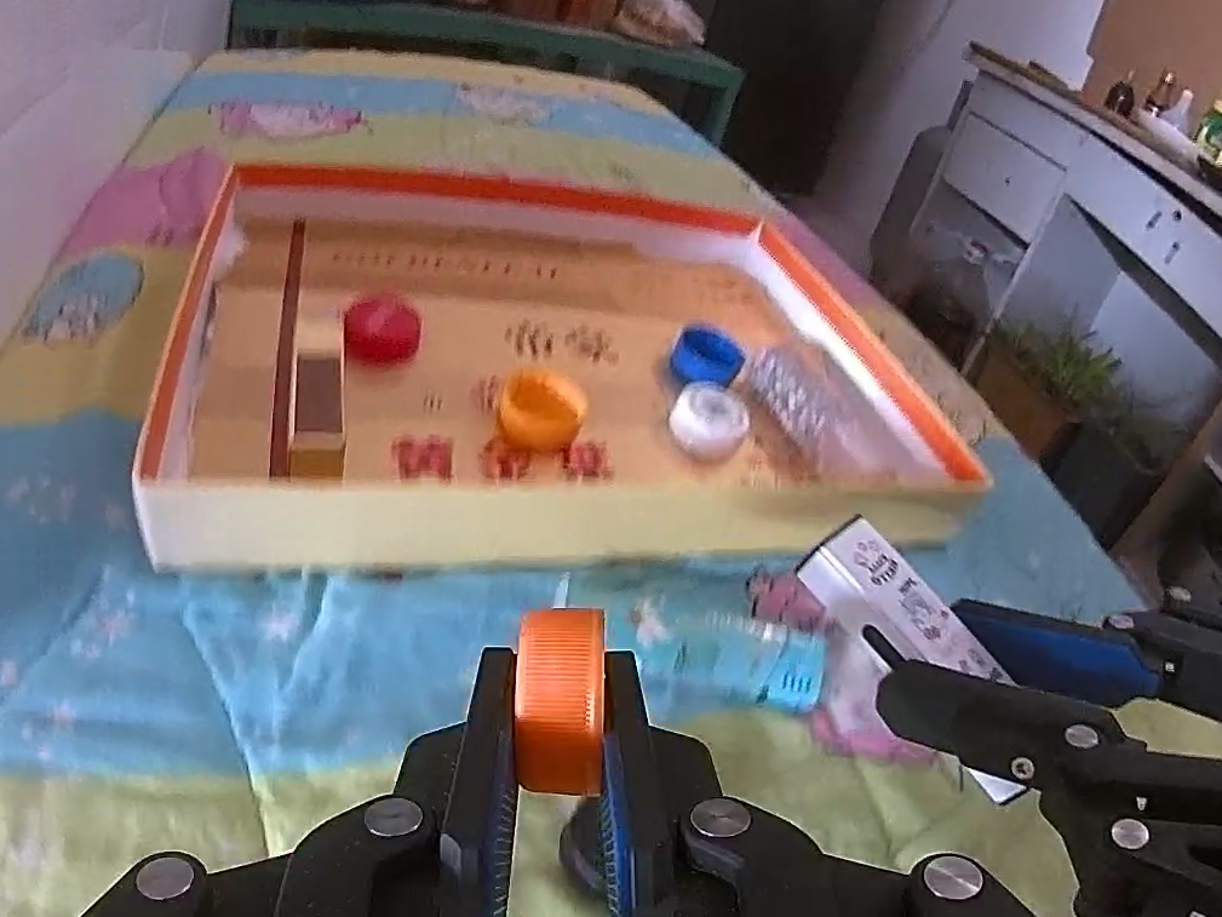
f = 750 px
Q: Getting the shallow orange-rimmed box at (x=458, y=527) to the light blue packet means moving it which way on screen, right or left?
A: right
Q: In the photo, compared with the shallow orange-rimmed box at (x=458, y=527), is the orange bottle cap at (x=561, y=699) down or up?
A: down
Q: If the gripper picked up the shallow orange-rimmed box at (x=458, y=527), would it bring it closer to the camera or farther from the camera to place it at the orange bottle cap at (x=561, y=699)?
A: closer
